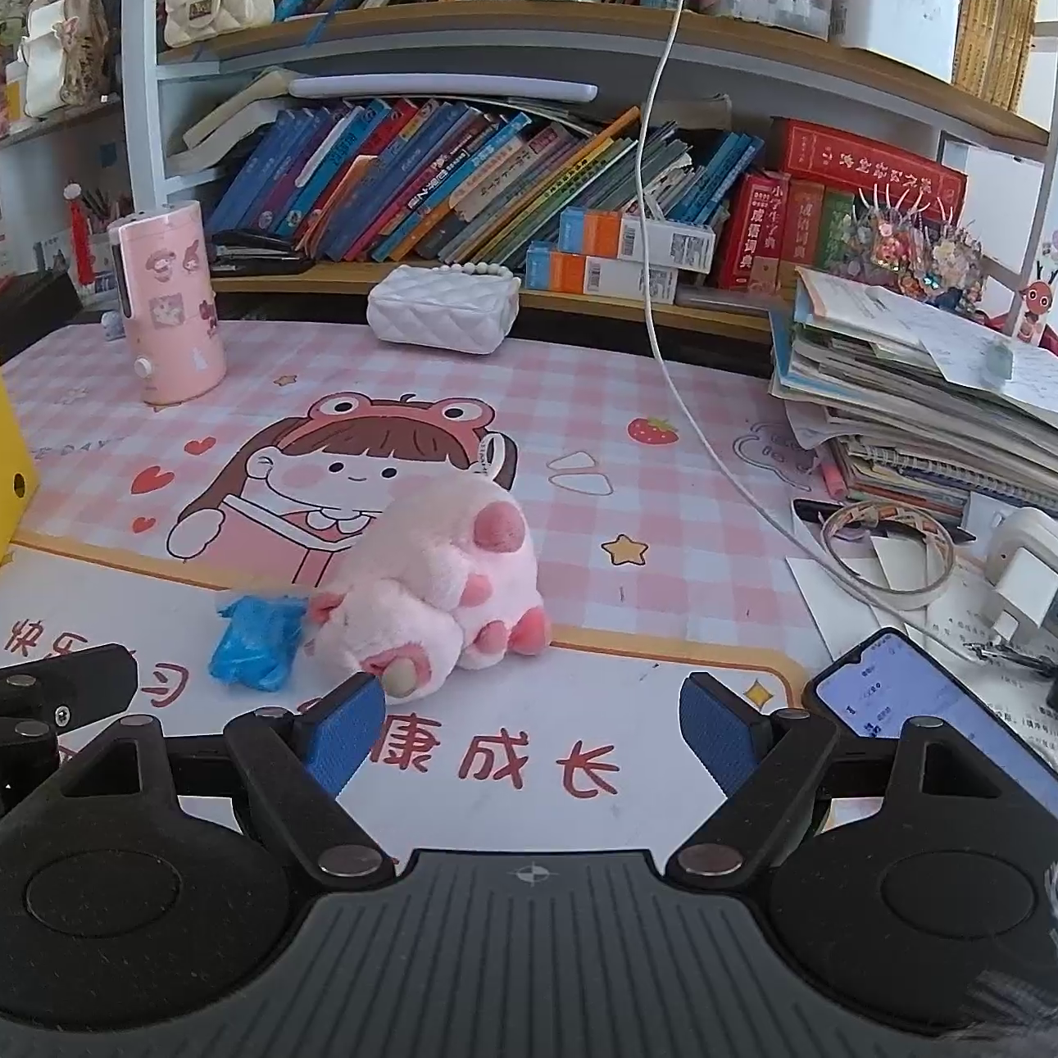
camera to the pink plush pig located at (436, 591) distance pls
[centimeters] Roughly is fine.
23 cm

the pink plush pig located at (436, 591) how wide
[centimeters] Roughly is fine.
10 cm

